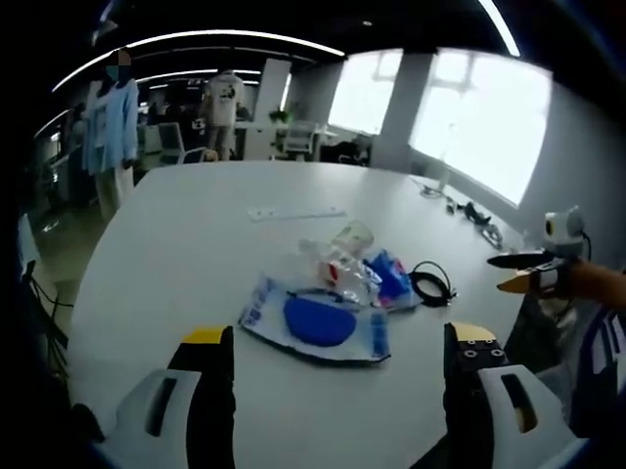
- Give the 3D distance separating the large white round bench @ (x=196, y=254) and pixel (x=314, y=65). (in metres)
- 6.010 m
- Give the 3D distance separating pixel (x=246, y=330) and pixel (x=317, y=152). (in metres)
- 3.104 m
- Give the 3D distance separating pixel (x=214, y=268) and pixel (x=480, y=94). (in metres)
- 2.926 m
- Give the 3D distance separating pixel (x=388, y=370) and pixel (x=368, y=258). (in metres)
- 0.254 m
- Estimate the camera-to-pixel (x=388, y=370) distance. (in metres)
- 0.247 m
